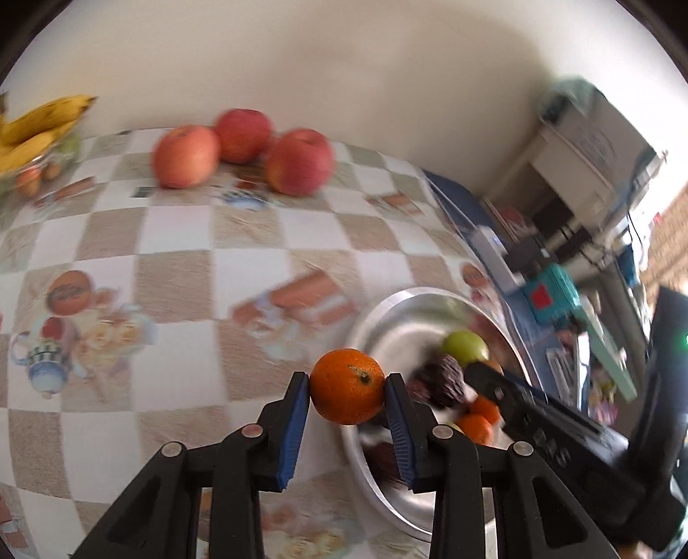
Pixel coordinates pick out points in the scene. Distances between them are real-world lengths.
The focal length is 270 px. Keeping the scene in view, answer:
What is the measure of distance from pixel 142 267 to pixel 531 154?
724 millimetres

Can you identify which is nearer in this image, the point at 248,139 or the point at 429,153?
the point at 248,139

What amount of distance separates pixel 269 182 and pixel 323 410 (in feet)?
0.817

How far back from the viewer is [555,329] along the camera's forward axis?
16.22 inches

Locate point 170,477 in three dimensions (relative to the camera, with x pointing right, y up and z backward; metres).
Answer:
(-0.044, -0.048, -0.044)

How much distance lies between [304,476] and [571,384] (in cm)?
43.8

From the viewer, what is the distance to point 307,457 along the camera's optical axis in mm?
152

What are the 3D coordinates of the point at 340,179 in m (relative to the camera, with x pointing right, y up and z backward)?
(-0.005, 0.139, -0.361)

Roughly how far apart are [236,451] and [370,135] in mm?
486

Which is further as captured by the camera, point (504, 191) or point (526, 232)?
point (504, 191)

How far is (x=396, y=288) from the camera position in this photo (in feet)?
0.872

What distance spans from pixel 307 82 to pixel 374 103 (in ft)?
0.383

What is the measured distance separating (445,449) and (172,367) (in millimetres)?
168

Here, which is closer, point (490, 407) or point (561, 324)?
point (490, 407)

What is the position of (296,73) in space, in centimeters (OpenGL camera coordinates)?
(-6.6, 29.9, -30.7)

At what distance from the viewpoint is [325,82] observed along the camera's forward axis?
0.332m

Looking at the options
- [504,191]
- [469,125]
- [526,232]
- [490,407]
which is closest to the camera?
[490,407]

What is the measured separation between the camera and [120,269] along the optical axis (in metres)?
0.163

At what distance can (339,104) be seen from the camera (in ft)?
1.212

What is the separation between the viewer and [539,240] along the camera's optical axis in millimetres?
339

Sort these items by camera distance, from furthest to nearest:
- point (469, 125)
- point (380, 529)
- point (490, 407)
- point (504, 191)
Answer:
point (504, 191)
point (469, 125)
point (490, 407)
point (380, 529)

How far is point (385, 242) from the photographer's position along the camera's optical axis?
0.973 ft

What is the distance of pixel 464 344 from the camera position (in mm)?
226
